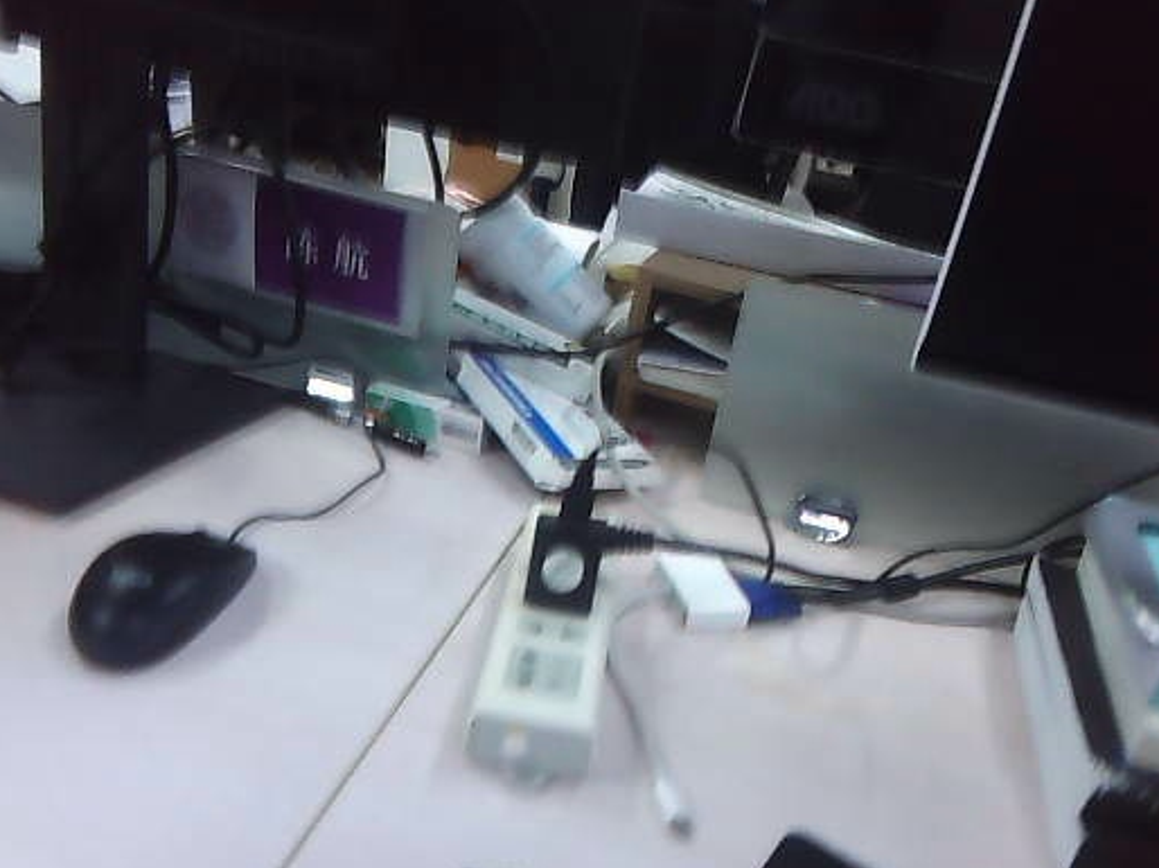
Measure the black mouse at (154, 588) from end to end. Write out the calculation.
Physical size: about 8.6 cm
Opposite edges: (87, 656), (208, 535)
Size in the image = sqrt((208 - 87)^2 + (656 - 535)^2) = 171 px
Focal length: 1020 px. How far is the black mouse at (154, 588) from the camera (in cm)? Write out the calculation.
Depth = focal length * physical size / size in the image = 1020 * 8.6 / 171 = 51.3 cm
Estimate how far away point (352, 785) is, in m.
0.446
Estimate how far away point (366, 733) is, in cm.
47.4
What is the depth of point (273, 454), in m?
0.695
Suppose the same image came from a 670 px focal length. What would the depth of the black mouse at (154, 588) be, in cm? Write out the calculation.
Depth = focal length * physical size / size in the image = 670 * 8.6 / 171 = 33.7 cm
